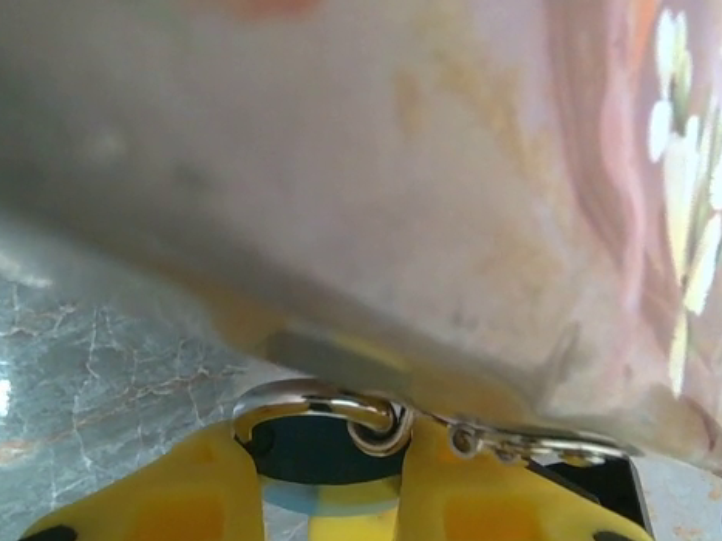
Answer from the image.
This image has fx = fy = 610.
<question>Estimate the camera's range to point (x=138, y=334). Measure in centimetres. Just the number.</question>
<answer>15.8</answer>
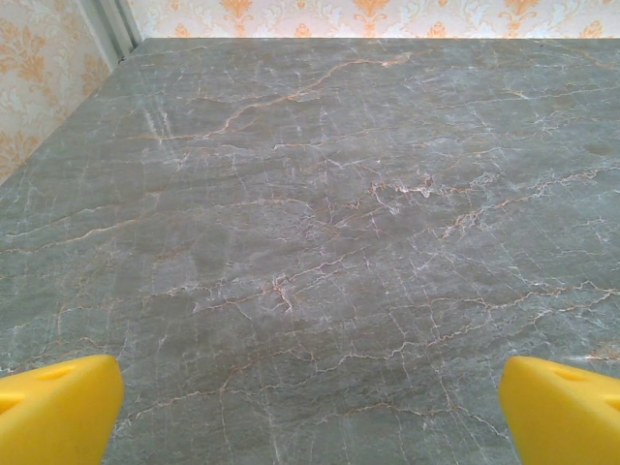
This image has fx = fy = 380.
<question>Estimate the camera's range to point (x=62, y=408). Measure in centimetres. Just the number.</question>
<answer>7.4</answer>
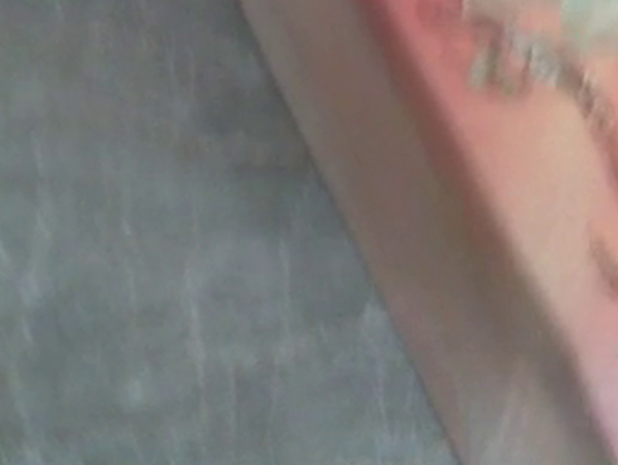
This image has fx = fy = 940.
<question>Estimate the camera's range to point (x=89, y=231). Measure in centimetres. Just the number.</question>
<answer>22.5</answer>
